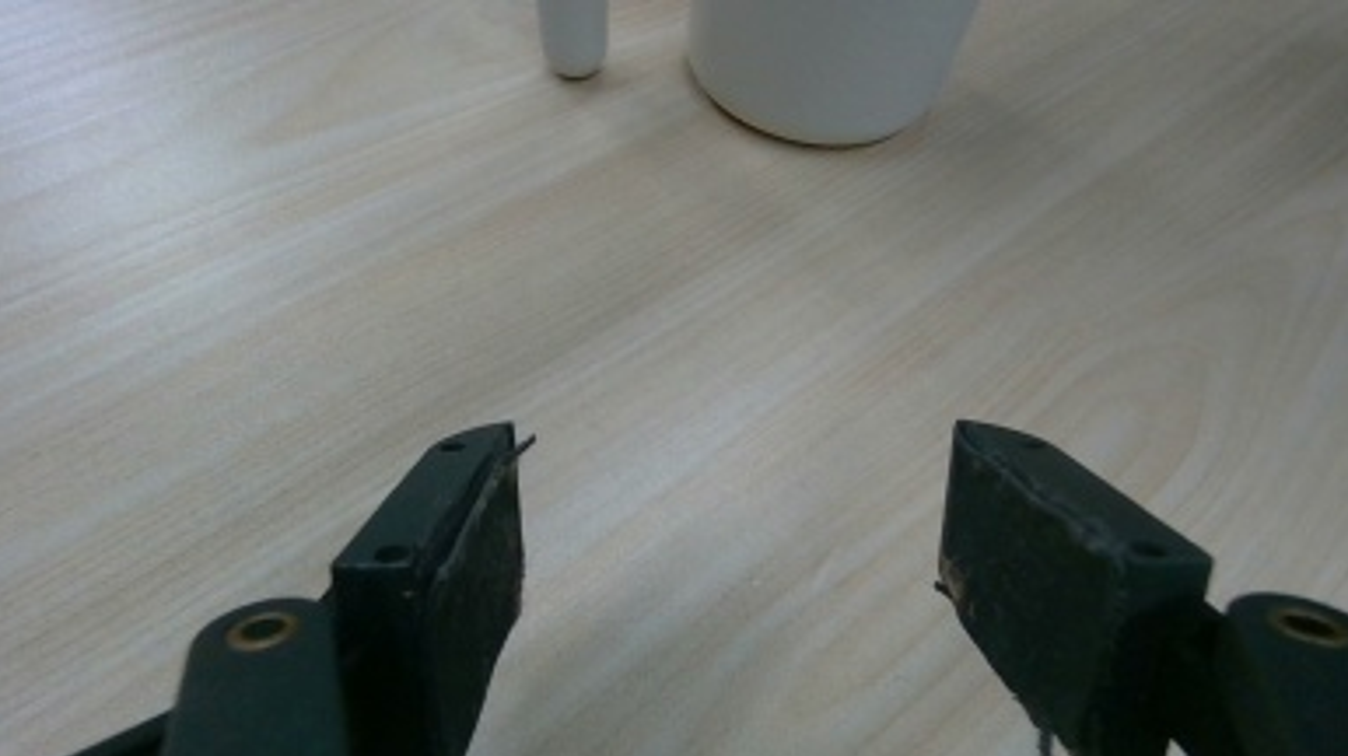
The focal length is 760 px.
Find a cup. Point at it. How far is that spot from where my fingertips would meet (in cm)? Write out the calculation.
Where the fingertips would meet: pixel (740, 470), depth ~ 11.4 cm
Cup: pixel (831, 64), depth ~ 17.8 cm
Ahead = object depth - fingertip depth = 17.8 - 11.4 = 6.4 cm
Right of the fingertips ~ 2.7 cm
Down from the fingertips ~ -9.1 cm
Distance = sqrt(ahead**2 + right**2 + down**2) = sqrt(6.4**2 + 2.7**2 + (-9.1)**2) = 11.4 cm
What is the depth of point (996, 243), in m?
0.187
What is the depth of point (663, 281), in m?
0.171
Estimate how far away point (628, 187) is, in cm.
18.6
